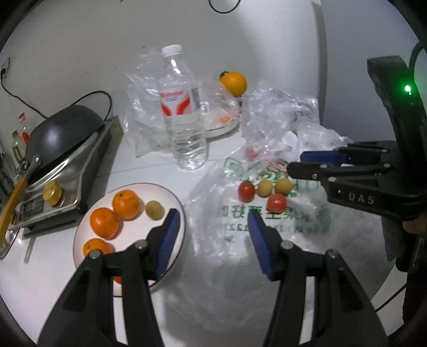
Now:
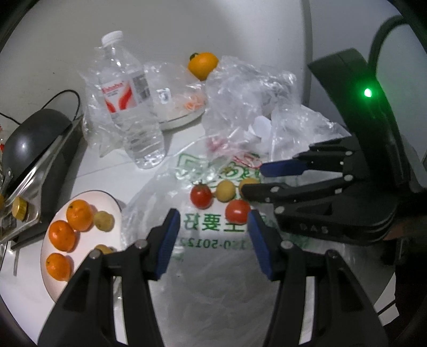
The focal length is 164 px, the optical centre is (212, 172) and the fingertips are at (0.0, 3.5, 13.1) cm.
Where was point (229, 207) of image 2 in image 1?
[269, 200]
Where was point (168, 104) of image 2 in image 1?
[208, 116]
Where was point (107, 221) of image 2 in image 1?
[159, 210]
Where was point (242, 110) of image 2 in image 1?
[276, 125]
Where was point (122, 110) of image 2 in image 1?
[178, 115]
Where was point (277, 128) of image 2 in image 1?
[302, 141]
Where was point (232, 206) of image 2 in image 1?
[272, 199]
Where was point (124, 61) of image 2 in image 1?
[183, 72]
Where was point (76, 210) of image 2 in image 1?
[127, 198]
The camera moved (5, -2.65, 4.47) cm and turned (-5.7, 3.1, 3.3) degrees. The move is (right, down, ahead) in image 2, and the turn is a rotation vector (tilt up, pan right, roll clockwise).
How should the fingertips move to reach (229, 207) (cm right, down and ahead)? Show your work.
Match in image 1: (269, 200)
Lens distortion: too large to triangulate
Depth ≈ 16.7 cm
Right of the camera = (x - centre x) × depth / focal length = (229 - 212) × 16.7 / 164 = 1.7 cm
Down from the camera = (y - centre y) × depth / focal length = (207 - 172) × 16.7 / 164 = 3.6 cm
From the fingertips = (right, down, depth) - fingertips = (1.7, 3.6, 16.7) - (0.0, 3.5, 13.1) = (1.7, 0.1, 3.6) cm
Between the fingers? no
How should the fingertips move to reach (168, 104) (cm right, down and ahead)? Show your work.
Match in image 1: (208, 116)
Lens distortion: too large to triangulate
Depth ≈ 30.3 cm
Right of the camera ≈ -8.8 cm
Down from the camera ≈ -13.7 cm
From the fingertips = (right, down, depth) - fingertips = (-8.8, -13.7, 30.3) - (0.0, 3.5, 13.1) = (-8.8, -17.2, 17.2) cm
Between the fingers? no
